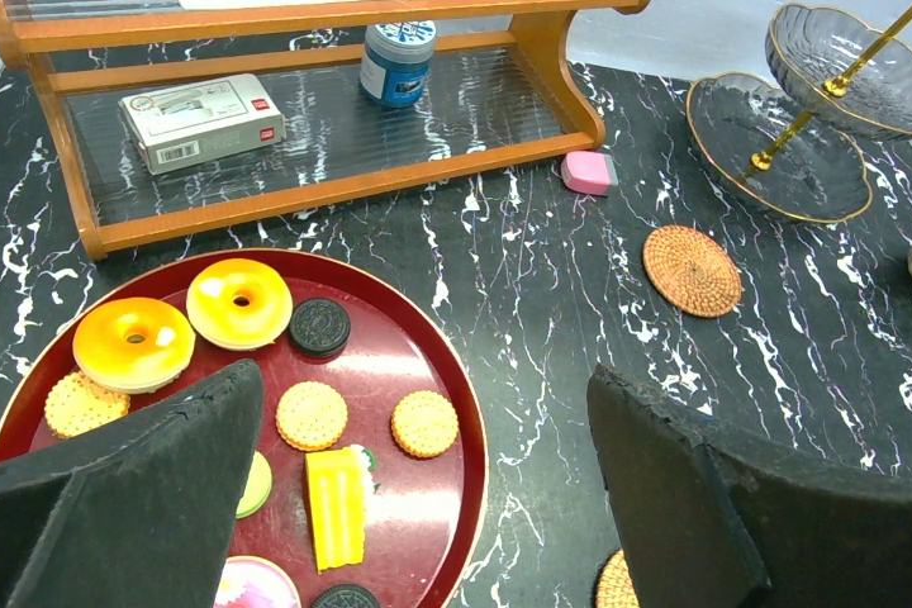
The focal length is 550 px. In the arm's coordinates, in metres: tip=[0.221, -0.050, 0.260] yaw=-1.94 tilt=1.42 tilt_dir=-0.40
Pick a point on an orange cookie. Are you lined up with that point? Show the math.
Orange cookie: at (424, 414)
Going straight down, the gripper lands at: (342, 517)
Gap right in the picture ≈ 0.055 m
Gap up in the picture ≈ 0.075 m
Picture right, in the arm's axes = (cos(yaw), sin(yaw)) = (cos(-1.94), sin(-1.94)) = (-0.361, -0.933)
Picture up, in the arm's axes = (-sin(yaw), cos(yaw)) = (0.933, -0.361)
Move = gap right × picture right + gap up × picture up = 0.055 × (-0.361, -0.933) + 0.075 × (0.933, -0.361) = (0.050, -0.078) m
New position = tip + move = (0.221, -0.050) + (0.050, -0.078) = (0.271, -0.128) m
Distance to move = √(0.050² + (-0.078)²) = 0.093 m
Lined up (within 0.02 m)? 0.093 ≥ 0.02, so no
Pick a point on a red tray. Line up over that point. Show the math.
Red tray: at (399, 360)
Going straight down, the gripper lands at: (342, 517)
Gap right in the picture ≈ 0.036 m
Gap up in the picture ≈ 0.120 m
Picture right, in the arm's axes = (cos(yaw), sin(yaw)) = (cos(-1.94), sin(-1.94)) = (-0.361, -0.933)
Picture up, in the arm's axes = (-sin(yaw), cos(yaw)) = (0.933, -0.361)
Move = gap right × picture right + gap up × picture up = 0.036 × (-0.361, -0.933) + 0.120 × (0.933, -0.361) = (0.099, -0.077) m
New position = tip + move = (0.221, -0.050) + (0.099, -0.077) = (0.320, -0.127) m
Distance to move = √(0.099² + (-0.077)²) = 0.125 m
Lined up already (within 0.02 m)? 0.125 ≥ 0.02, so no
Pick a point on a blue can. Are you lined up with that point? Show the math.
Blue can: at (399, 43)
Going straight down, the gripper lands at: (342, 517)
Gap right in the picture ≈ 0.011 m
Gap up in the picture ≈ 0.388 m
Picture right, in the arm's axes = (cos(yaw), sin(yaw)) = (cos(-1.94), sin(-1.94)) = (-0.361, -0.933)
Picture up, in the arm's axes = (-sin(yaw), cos(yaw)) = (0.933, -0.361)
Move = gap right × picture right + gap up × picture up = 0.011 × (-0.361, -0.933) + 0.388 × (0.933, -0.361) = (0.358, -0.150) m
New position = tip + move = (0.221, -0.050) + (0.358, -0.150) = (0.579, -0.200) m
Distance to move = √(0.358² + (-0.150)²) = 0.388 m
Lined up (within 0.02 m)? 0.388 ≥ 0.02, so no
